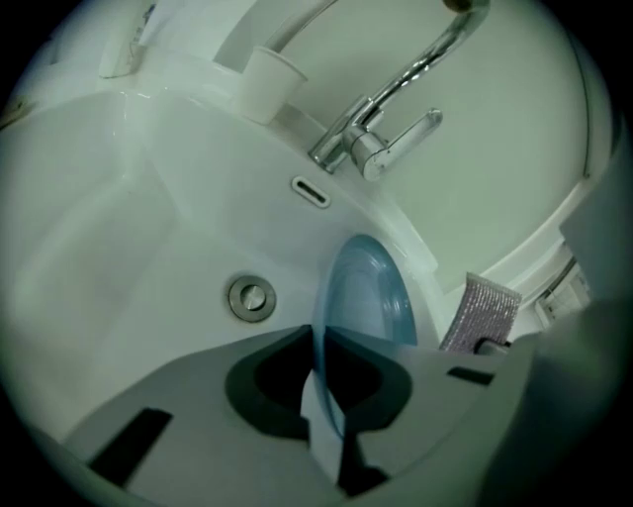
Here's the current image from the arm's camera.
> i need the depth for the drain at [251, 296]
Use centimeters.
I'd say 18.3 cm.
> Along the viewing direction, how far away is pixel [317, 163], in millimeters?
Maybe 185 mm.
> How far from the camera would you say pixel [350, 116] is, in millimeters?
Pixel [350, 116] sits about 145 mm away.
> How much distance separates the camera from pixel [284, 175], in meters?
It's roughly 0.159 m from the lens.
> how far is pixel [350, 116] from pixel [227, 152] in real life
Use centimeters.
The distance is about 15.3 cm.
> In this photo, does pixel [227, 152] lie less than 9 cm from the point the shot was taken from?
no
